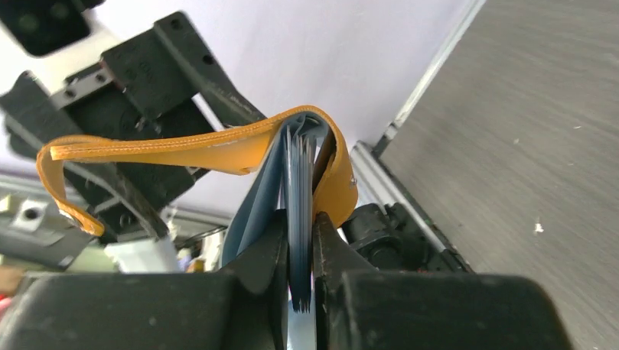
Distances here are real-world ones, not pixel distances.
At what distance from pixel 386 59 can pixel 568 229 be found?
0.447 meters

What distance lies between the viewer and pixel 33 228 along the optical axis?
0.600 m

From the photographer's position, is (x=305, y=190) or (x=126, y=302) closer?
(x=126, y=302)

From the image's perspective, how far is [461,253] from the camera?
47.2 cm

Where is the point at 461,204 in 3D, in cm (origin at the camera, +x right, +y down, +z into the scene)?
(22.7, 4.4, 49.2)

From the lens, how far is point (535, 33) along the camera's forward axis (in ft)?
1.522

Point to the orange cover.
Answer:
[217,148]

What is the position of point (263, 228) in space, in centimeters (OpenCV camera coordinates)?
(-1.6, 1.8, 11.4)

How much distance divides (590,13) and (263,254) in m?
0.528

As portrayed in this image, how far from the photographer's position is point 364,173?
0.715 m

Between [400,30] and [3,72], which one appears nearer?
[3,72]

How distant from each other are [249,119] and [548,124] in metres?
0.409

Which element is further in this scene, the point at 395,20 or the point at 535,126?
the point at 395,20

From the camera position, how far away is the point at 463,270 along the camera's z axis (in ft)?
1.519

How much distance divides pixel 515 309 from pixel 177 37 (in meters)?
0.230

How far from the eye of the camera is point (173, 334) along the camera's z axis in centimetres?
3.1

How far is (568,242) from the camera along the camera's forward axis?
36.5 cm

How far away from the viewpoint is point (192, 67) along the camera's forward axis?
0.205m
